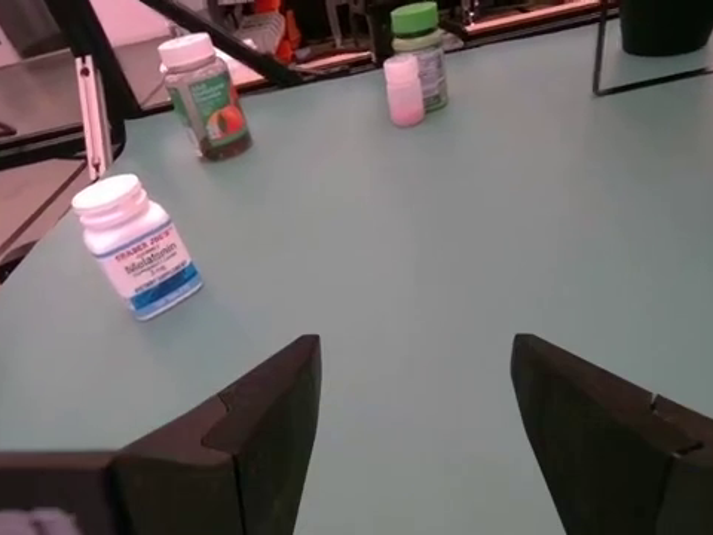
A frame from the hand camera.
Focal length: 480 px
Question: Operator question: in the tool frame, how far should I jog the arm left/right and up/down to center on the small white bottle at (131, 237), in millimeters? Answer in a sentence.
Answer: The gripper should go 152 mm to the left and 26 mm down.

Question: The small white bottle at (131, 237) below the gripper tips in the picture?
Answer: No.

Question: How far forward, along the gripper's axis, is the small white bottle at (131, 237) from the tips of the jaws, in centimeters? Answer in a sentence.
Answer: Projected onto the approach axis, the distance from the fingertips to the small white bottle at (131, 237) comes to 18 cm.

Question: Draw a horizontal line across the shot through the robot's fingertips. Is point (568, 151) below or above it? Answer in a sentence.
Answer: Point (568, 151) appears above the robot's fingertips in the shot.

